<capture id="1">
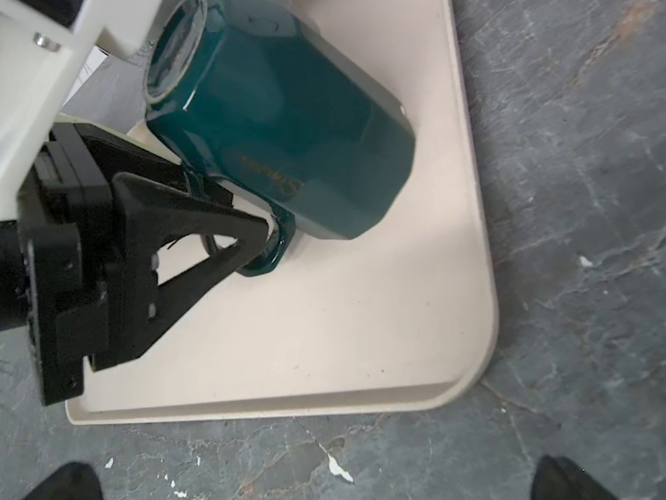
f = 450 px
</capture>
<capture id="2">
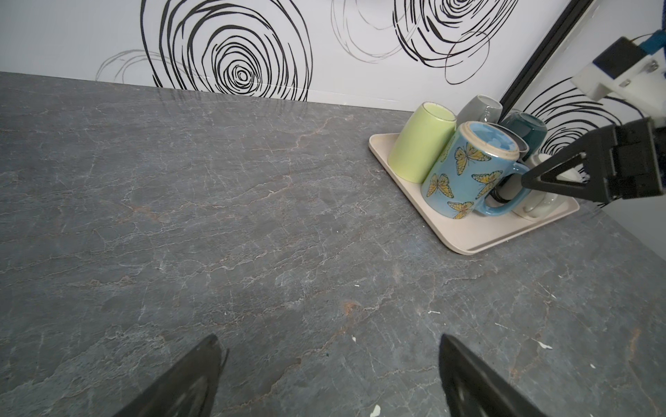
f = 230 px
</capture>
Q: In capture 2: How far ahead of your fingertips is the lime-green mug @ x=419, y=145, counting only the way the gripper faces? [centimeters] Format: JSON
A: {"estimate_cm": 31.8}
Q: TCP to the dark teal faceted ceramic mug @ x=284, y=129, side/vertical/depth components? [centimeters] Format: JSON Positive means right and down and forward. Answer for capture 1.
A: {"right_cm": -1.4, "down_cm": -3.7, "forward_cm": 12.0}
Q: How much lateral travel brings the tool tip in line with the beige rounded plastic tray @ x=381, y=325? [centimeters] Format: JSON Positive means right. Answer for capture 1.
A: {"right_cm": 2.9}
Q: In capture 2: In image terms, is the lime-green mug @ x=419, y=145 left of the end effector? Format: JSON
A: {"estimate": false}
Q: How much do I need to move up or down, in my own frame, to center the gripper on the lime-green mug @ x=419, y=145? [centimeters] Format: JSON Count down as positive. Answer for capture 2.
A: {"down_cm": -0.6}
